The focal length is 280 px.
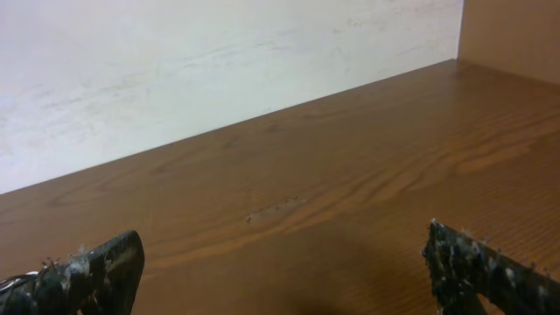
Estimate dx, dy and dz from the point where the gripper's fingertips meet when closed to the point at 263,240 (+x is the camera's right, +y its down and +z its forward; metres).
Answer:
(-0.015, 0.059, 0.223)

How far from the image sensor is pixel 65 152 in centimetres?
55.5

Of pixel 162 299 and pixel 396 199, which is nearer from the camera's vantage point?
pixel 162 299

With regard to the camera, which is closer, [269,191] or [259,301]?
[259,301]

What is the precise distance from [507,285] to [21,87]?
2.204 feet

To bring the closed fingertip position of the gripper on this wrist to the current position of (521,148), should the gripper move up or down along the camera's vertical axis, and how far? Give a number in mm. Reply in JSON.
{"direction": "up", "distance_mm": 45}

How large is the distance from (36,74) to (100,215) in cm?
27.9

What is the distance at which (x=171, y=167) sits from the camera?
501 mm

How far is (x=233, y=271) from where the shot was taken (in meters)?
0.29

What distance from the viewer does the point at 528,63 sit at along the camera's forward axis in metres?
0.48

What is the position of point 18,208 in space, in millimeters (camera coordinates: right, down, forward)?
(-458, 93, 497)

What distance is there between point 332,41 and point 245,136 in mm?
252

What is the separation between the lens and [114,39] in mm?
482

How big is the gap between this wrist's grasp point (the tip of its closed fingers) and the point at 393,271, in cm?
20.3

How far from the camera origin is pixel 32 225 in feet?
1.46

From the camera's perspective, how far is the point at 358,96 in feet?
1.90

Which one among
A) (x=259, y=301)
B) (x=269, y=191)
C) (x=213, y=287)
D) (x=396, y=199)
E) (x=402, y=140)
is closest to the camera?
(x=259, y=301)

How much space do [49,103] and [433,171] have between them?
0.64 m

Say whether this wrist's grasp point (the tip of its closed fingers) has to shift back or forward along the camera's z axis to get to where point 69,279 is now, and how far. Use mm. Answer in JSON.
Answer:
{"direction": "back", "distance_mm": 28}

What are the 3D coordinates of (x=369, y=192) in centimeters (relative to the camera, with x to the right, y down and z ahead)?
(11.2, 4.3, 34.5)

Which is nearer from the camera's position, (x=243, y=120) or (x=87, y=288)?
(x=87, y=288)

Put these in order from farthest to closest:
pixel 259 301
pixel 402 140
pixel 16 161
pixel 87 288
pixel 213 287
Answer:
1. pixel 16 161
2. pixel 402 140
3. pixel 213 287
4. pixel 259 301
5. pixel 87 288

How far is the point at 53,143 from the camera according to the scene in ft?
1.78

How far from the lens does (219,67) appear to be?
21.13 inches

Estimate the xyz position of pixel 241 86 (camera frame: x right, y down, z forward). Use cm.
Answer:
(-7.0, -13.9, 56.1)

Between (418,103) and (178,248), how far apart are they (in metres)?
0.45

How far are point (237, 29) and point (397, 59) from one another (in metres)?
0.34
